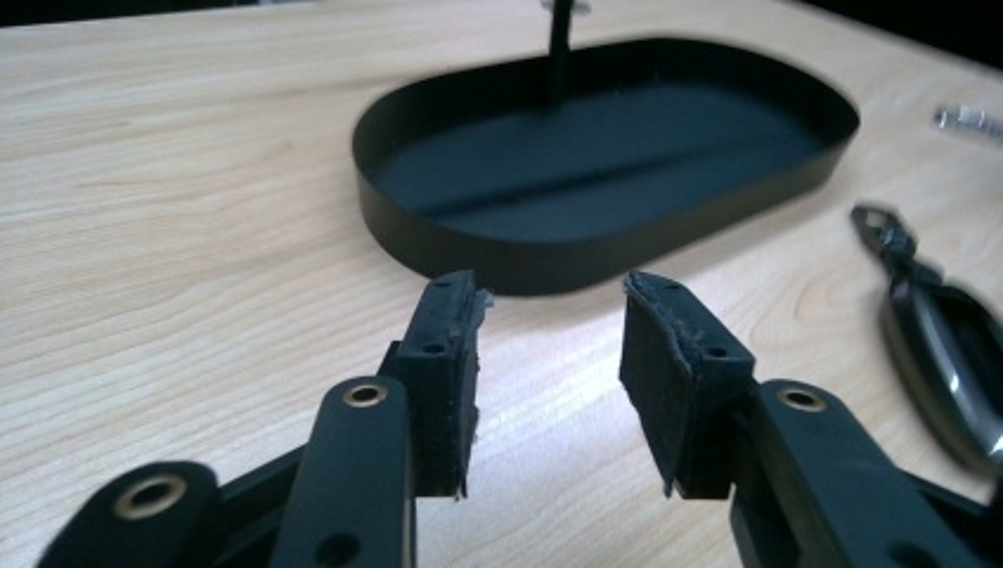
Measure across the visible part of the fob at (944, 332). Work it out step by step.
True size ≈ 3.9 cm
Endpoints: (892, 359), (987, 311)
Size in pixels = √((987 - 892)² + (359 - 311)²) = 106 px
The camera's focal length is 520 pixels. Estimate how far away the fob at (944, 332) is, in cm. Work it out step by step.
Distance from the camera = focal length · true size / size in pixels = 520 · 3.9 / 106 = 19.1 cm
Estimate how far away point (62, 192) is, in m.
0.244
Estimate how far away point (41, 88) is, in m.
0.318
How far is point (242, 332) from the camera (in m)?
0.189
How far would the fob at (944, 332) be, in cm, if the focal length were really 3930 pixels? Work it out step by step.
Distance from the camera = focal length · true size / size in pixels = 3930 · 3.9 / 106 = 144.6 cm
